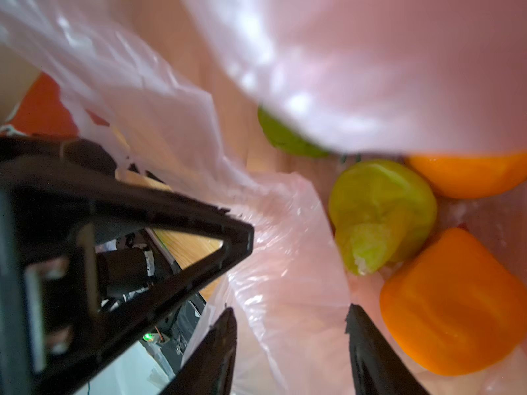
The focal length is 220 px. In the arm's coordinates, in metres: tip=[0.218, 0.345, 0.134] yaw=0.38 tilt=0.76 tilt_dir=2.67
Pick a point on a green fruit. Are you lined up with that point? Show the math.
Green fruit: at (286, 140)
Where the gripper would land, going straight down: (361, 261)
Error right in the picture ≈ -0.044 m
Error up in the picture ≈ 0.095 m
Picture right, in the arm's axes = (cos(yaw), sin(yaw)) = (cos(0.38), sin(0.38)) = (0.929, 0.371)
Picture up, in the arm's axes = (-sin(yaw), cos(yaw)) = (-0.371, 0.929)
Move = error right · picture right + error up · picture up = -0.044 · (0.929, 0.371) + 0.095 · (-0.371, 0.929) = (-0.076, 0.072) m
New position = tip + move = (0.218, 0.345) + (-0.076, 0.072) = (0.142, 0.417) m
Length of the move = √((-0.076)² + 0.072²) = 0.105 m
Lined up (within 0.02 m)? 0.105 ≥ 0.02, so no
